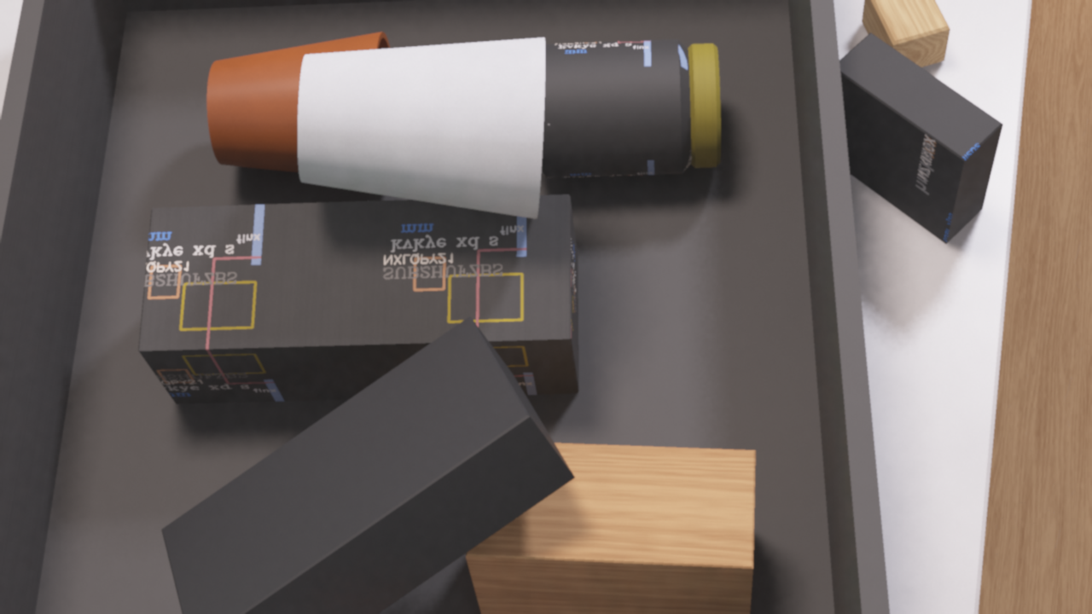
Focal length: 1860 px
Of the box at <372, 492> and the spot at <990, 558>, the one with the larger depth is the spot at <990, 558>.
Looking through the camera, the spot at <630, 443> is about 91.2 cm away.
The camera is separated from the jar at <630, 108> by 93.6 cm.
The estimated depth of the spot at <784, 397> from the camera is 91.8 cm.
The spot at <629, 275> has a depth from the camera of 96.0 cm.
